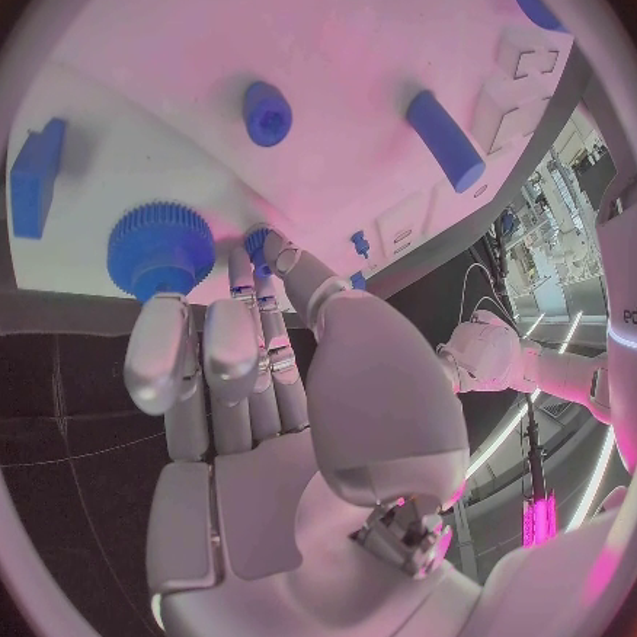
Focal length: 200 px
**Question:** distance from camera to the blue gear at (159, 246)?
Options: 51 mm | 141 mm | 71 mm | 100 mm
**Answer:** 71 mm

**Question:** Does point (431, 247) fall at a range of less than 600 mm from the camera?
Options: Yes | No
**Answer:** Yes

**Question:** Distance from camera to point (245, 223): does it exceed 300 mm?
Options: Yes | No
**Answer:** No

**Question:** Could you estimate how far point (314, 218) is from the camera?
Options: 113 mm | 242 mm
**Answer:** 113 mm

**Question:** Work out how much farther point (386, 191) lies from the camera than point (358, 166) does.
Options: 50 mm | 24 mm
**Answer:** 50 mm

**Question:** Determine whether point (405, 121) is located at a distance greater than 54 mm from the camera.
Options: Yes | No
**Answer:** Yes

